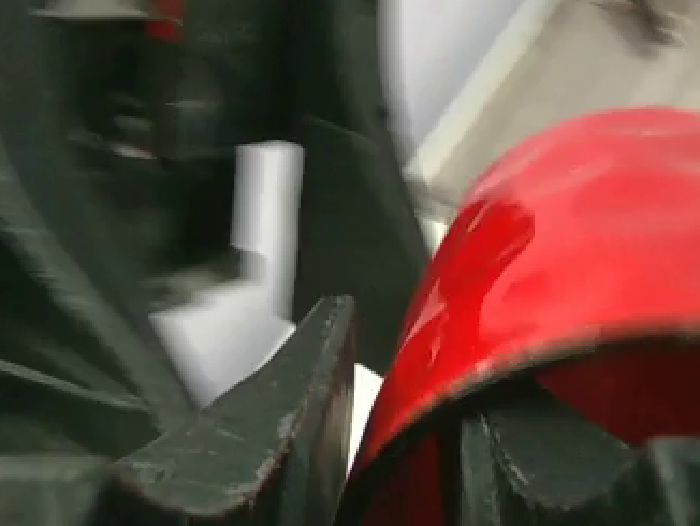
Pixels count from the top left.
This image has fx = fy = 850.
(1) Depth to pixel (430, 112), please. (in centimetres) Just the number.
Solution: 83.8
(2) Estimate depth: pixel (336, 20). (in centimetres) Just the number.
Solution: 20.9
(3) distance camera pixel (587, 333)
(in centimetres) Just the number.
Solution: 7.9
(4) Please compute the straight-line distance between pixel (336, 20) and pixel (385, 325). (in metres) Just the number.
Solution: 0.076
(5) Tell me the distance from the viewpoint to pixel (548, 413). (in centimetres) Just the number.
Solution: 9.3
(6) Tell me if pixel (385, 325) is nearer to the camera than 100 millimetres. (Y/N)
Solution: N
